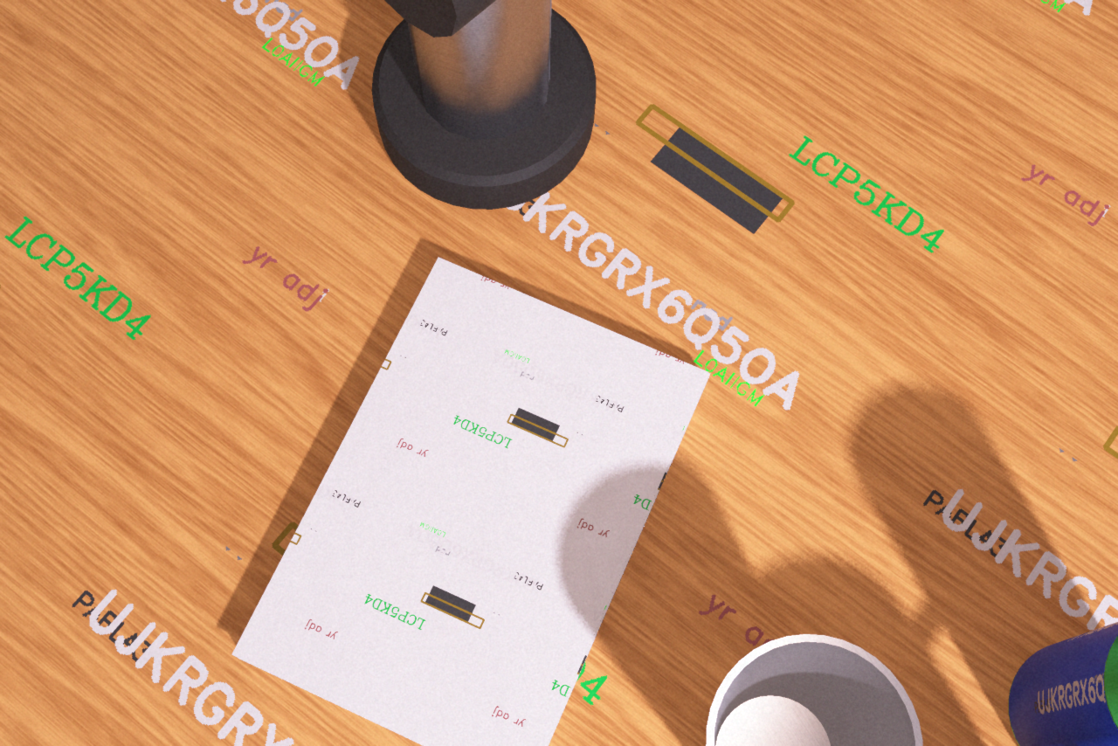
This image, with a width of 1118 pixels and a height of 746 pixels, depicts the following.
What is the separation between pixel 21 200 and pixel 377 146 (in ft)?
0.620

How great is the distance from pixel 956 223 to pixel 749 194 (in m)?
0.111

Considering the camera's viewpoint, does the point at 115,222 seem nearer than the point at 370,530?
No

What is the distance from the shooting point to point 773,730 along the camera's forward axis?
2.075 ft

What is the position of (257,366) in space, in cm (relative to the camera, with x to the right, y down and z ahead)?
(-15.3, -0.3, 68.9)

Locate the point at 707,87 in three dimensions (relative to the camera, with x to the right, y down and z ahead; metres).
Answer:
(0.082, -0.156, 0.744)

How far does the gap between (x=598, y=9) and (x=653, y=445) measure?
0.258 metres

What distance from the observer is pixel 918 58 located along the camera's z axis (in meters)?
0.752

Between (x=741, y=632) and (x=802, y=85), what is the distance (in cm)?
30.1

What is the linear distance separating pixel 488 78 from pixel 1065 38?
13.42 inches

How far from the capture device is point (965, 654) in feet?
2.130

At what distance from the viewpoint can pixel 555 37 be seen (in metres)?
0.712

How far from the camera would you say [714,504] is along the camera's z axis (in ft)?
2.199

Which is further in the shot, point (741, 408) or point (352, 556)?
point (741, 408)

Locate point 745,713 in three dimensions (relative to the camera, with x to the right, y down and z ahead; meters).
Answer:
(0.087, 0.159, 0.635)

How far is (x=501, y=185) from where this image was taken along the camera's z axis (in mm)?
689

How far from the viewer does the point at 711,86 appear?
0.744 meters

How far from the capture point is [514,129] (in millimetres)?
692

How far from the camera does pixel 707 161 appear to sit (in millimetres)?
730

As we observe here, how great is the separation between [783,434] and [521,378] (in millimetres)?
135
